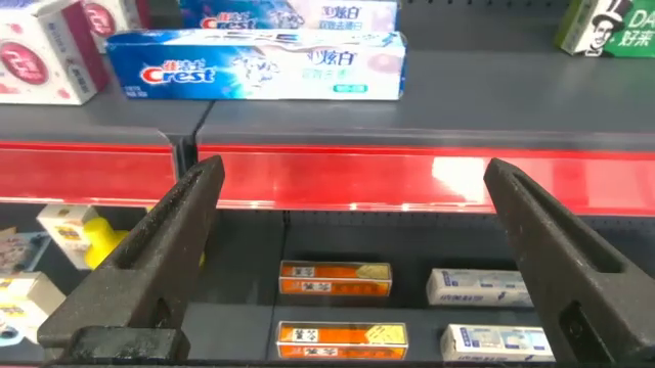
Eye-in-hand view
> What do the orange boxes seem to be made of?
Thin cardboard
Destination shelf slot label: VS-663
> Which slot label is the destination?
VS-663
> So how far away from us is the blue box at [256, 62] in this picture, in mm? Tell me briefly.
204 mm.
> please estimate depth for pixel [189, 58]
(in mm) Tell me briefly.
Depth: 200 mm.
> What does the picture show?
A gripper with two dark fingers faces store shelves holding boxed products, including blue Crest boxes above and orange and white boxes below.
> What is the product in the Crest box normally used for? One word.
Brushing
